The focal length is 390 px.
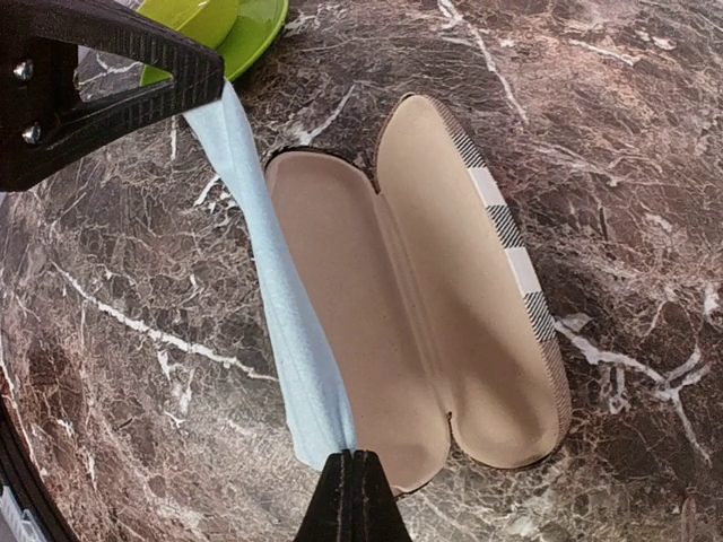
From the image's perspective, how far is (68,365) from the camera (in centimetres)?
25.5

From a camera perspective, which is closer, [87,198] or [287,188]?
[287,188]

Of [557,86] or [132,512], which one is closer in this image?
[557,86]

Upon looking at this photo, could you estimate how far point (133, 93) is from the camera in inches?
4.13

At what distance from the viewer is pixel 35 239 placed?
1.061 feet

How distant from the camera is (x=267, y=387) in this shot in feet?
0.632

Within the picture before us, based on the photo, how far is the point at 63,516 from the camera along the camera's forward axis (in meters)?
0.225

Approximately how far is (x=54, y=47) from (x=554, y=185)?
0.217 meters

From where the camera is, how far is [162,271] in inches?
9.36

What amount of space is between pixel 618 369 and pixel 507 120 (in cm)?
13.6

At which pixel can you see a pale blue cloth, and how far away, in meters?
(277, 295), 0.101 meters

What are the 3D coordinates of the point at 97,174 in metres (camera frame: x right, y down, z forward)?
(-0.236, -0.091, 0.300)

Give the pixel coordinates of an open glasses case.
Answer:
[452,282]

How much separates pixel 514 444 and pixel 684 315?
0.105 metres

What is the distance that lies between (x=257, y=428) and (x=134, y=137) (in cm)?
26.6

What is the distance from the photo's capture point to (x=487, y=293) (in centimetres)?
12.9

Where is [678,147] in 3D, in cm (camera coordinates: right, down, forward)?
(17.5, -6.6, 14.8)

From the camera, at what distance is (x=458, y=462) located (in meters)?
0.154
